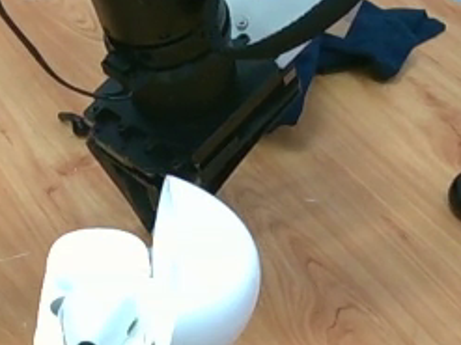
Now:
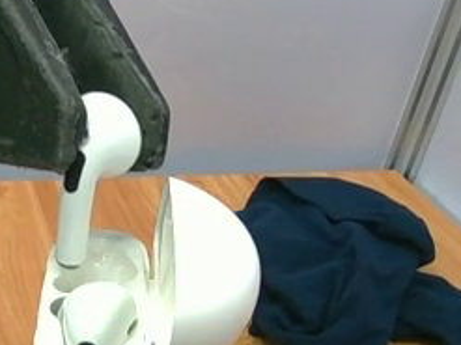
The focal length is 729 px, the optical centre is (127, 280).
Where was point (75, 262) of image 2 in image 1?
moved
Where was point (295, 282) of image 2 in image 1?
hidden
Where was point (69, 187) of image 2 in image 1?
moved
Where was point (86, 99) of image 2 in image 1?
out of view
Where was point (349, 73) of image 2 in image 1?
out of view
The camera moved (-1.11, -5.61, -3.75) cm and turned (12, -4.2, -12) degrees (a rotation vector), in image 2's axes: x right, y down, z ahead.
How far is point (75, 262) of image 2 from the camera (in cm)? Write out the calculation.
Match in image 1: it moved, so can't triangulate
Depth ~ 13.7 cm
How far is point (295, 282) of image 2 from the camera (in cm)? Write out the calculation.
Match in image 1: hidden, so can't triangulate
Depth ~ 58.3 cm
